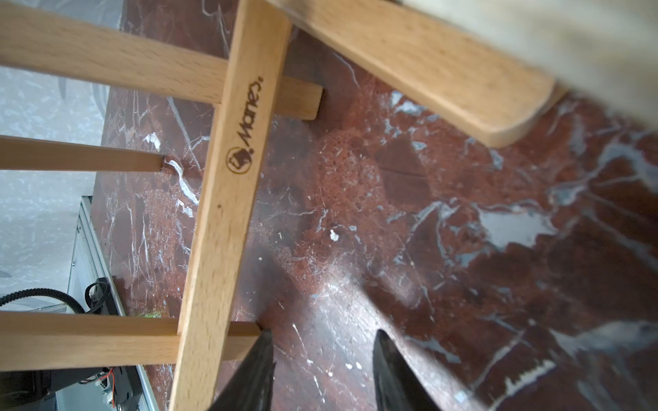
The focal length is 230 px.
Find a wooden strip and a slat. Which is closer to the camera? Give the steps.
Wooden strip: at (241, 124), depth ≈ 9.9 cm
Slat: at (487, 93), depth ≈ 6.4 cm
Depths: 6.4 < 9.9
Closer to the camera: slat
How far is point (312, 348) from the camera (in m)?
0.139
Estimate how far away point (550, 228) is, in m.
0.081
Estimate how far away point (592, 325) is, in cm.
7.5
